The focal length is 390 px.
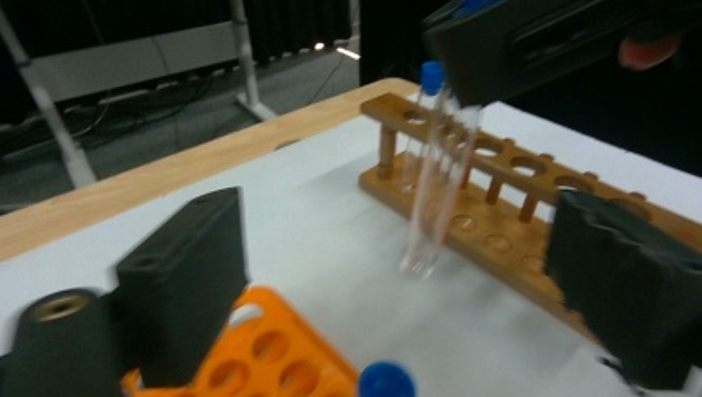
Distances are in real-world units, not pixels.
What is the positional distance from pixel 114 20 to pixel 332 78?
1031 mm

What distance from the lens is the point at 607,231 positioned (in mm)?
72

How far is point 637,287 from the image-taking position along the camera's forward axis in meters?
0.06

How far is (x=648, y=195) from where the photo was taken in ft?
1.17

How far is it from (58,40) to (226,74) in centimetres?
77.4

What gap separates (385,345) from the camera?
0.24 m

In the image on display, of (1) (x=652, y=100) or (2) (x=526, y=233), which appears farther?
(1) (x=652, y=100)

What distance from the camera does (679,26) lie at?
89 mm

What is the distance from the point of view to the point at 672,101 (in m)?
0.72

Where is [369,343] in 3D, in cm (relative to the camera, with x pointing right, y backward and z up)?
(1.1, -24.4, -9.0)

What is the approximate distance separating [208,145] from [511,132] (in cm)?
35.5

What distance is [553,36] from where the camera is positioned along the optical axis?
9.1cm

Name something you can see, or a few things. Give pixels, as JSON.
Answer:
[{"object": "blue-capped test tube", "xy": [434, 192]}]

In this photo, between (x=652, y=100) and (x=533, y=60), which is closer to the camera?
(x=533, y=60)

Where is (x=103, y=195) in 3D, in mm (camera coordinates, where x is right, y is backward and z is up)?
(-246, -392, 3)

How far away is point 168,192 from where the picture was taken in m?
0.40

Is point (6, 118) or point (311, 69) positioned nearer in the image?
point (6, 118)

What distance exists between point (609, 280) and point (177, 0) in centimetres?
212.8
